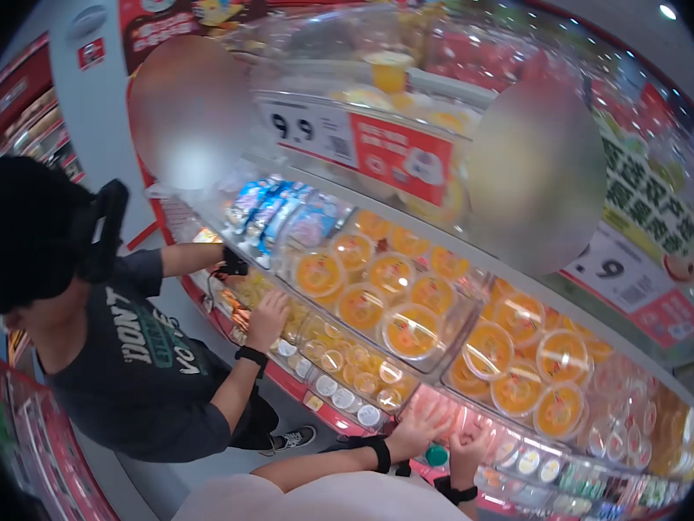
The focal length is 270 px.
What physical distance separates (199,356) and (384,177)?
1.922ft

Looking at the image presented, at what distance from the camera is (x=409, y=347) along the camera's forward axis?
30.4 cm

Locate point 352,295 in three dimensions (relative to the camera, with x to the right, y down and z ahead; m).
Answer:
(0.008, 0.051, 0.384)

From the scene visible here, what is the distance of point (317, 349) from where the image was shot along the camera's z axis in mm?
543

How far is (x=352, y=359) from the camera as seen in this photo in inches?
21.15

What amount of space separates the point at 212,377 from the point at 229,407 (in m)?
0.138

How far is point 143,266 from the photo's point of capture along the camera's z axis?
44.0cm

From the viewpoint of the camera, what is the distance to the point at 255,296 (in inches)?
24.28

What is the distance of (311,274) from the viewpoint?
0.371m

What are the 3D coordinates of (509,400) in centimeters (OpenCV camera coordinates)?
(19.0, 16.5, 23.6)

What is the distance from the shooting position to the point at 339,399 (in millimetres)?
715

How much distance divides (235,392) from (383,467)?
0.309 metres

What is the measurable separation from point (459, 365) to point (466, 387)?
32 millimetres

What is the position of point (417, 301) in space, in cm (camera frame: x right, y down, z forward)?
(10.3, 6.0, 37.5)

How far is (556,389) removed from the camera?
211mm

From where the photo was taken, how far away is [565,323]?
284 mm

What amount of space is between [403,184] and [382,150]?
29 mm
